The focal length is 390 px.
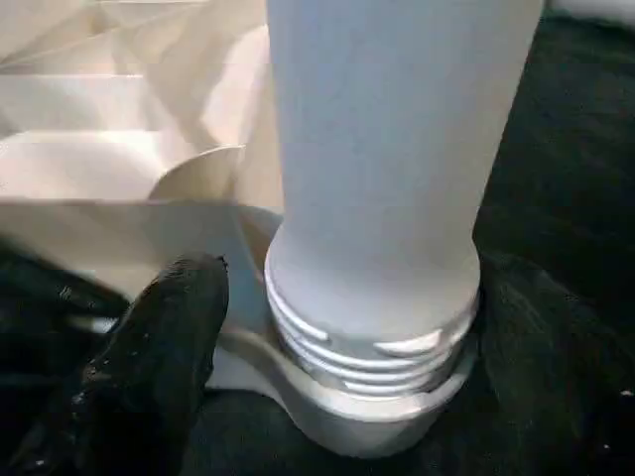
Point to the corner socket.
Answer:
(347, 417)

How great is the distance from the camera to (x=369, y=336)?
0.244 feet
